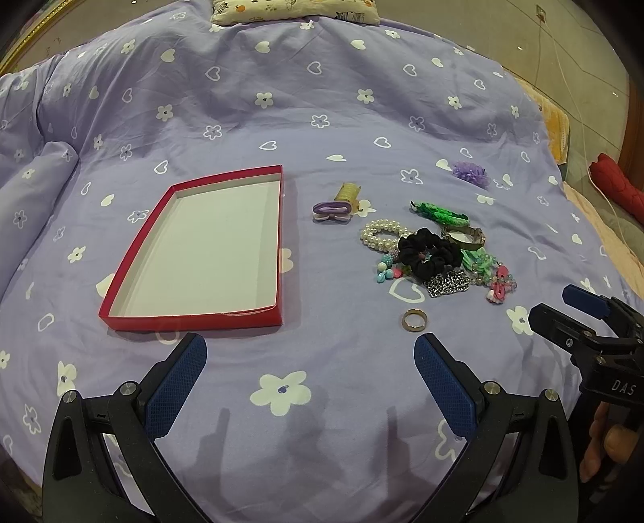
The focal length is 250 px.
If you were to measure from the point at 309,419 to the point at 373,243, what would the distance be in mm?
203

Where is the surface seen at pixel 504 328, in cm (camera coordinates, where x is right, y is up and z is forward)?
(19.0, -6.2, 18.3)

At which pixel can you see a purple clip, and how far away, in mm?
(331, 209), 313 mm

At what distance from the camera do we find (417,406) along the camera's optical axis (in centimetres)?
14.2

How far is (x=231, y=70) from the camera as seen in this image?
418mm

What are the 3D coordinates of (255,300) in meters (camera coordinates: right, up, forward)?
(-0.054, -0.034, 0.237)

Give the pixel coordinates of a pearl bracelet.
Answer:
[382, 226]

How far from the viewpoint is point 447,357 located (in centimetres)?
8.3

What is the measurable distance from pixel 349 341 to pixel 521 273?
251mm

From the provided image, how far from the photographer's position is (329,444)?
4.93 inches

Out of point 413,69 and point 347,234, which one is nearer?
point 347,234

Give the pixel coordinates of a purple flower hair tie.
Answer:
[469, 172]

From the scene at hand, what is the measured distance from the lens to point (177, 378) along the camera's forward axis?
3.02 inches

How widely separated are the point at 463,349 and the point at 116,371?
1.062 feet

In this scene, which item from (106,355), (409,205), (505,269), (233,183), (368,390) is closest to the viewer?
(368,390)

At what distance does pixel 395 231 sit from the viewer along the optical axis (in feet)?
0.979

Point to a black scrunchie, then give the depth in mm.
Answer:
[428, 253], 253 mm

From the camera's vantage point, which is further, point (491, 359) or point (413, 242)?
point (413, 242)

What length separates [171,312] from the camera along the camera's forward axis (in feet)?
0.759

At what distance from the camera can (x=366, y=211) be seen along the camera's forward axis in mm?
333

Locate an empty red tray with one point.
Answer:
(274, 250)

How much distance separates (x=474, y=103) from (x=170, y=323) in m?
0.803

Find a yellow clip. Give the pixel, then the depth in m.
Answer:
(347, 193), 0.321 m
